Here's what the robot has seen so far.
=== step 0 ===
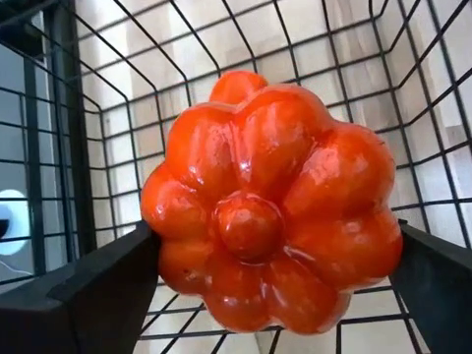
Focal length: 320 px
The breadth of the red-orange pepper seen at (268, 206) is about 0.071 m.
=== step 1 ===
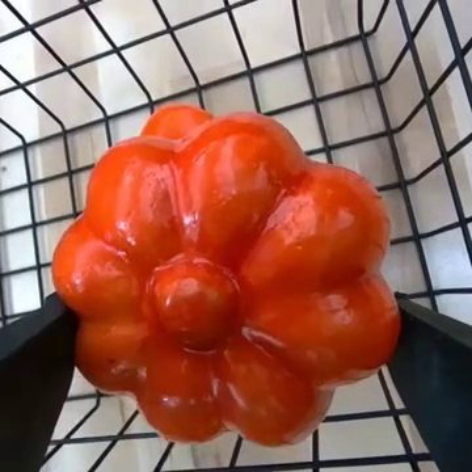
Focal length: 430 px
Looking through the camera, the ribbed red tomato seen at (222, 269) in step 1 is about 0.086 m away.
